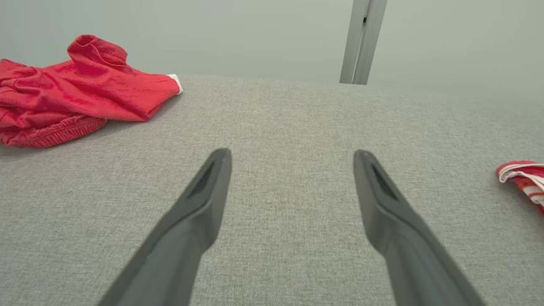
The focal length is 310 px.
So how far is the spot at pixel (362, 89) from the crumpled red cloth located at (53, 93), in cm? 40.1 cm.
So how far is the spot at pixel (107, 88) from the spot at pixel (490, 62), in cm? 88.1 cm.
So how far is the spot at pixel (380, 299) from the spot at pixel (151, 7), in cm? 77.7 cm.
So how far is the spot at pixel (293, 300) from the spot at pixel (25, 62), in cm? 98.5 cm.
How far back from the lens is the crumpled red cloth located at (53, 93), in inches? 12.0 in.
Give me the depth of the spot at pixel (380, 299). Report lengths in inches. 7.8 in.
